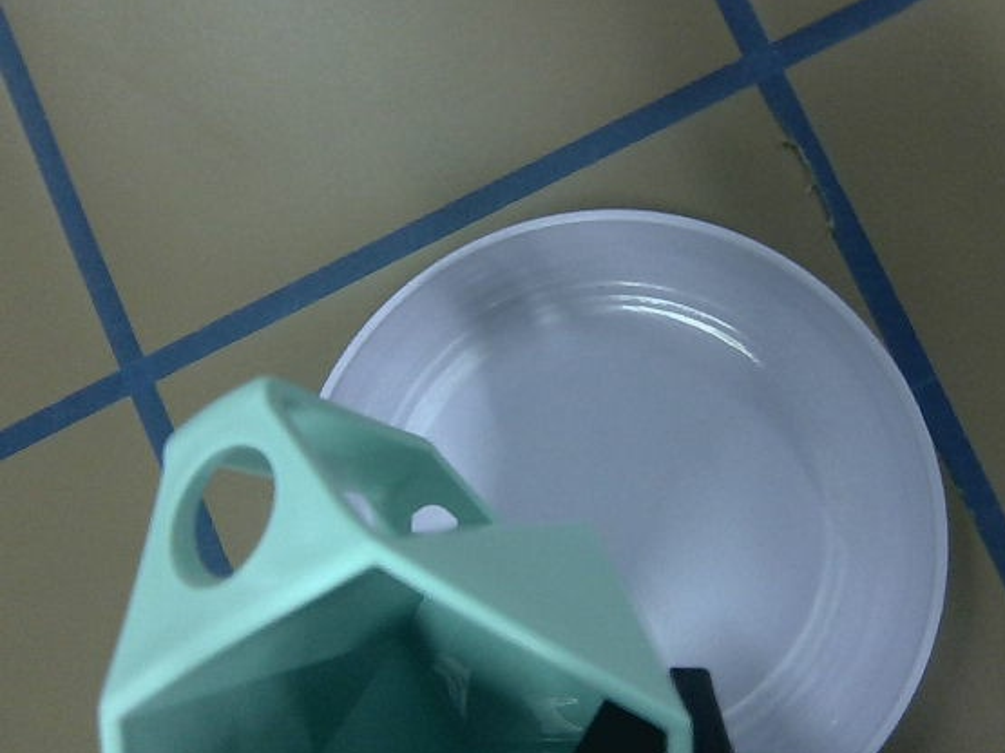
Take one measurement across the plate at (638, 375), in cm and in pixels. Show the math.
Actual size ≈ 18.1 cm
Opposite edges: (467, 247), (930, 650)
Size in the image = √((930 - 467)² + (650 - 247)²) = 614 px
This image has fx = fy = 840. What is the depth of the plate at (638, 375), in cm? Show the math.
Depth = focal length · actual size / size in the image = 840 · 18.1 / 614 = 24.8 cm
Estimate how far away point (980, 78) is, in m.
0.270
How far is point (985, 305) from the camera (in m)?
0.268
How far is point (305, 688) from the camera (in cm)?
15.8
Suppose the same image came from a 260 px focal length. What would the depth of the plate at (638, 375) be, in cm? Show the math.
Depth = focal length · actual size / size in the image = 260 · 18.1 / 614 = 7.7 cm
